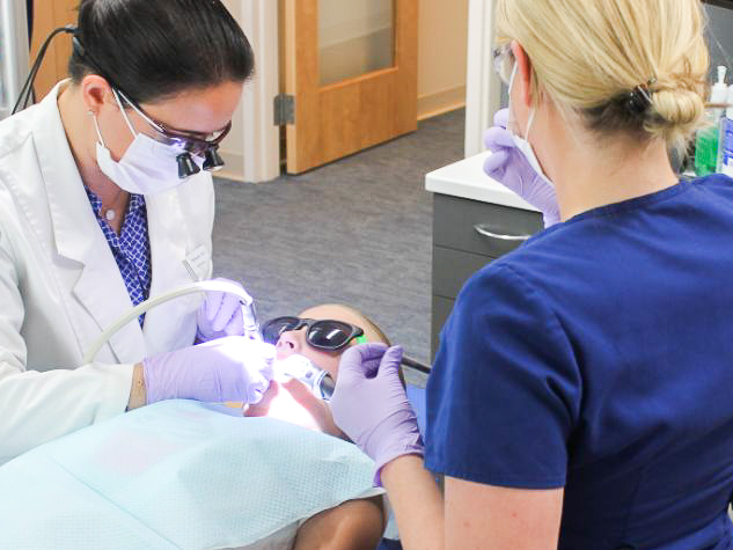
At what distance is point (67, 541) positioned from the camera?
1.48m

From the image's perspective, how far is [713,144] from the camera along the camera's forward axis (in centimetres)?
239

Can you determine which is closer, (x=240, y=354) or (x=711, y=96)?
(x=240, y=354)

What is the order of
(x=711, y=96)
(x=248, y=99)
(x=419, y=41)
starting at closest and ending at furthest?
(x=711, y=96) → (x=248, y=99) → (x=419, y=41)

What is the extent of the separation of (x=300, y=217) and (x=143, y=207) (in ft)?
8.85

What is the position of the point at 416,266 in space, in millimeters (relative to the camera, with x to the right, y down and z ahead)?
(144, -23, 4111)

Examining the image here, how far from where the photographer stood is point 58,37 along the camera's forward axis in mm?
4779

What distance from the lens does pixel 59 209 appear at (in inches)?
68.7

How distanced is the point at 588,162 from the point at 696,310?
0.50ft

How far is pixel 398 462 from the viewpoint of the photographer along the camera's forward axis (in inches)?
49.6

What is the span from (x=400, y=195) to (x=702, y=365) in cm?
372

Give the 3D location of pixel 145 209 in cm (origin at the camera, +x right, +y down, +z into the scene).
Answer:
(-29, -9, 188)

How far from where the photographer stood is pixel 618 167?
117cm

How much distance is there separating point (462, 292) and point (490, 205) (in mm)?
1283

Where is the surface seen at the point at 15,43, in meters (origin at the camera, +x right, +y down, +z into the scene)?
(-0.57, -0.37, 2.36)

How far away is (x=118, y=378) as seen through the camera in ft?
5.57

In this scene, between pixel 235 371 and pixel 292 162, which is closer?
pixel 235 371

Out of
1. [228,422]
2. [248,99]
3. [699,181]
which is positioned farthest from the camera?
[248,99]

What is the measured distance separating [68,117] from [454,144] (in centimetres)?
380

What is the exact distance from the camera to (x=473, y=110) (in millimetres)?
3214

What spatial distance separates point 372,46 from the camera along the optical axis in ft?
18.0

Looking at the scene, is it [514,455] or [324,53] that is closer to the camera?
[514,455]

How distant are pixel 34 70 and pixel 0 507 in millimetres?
710
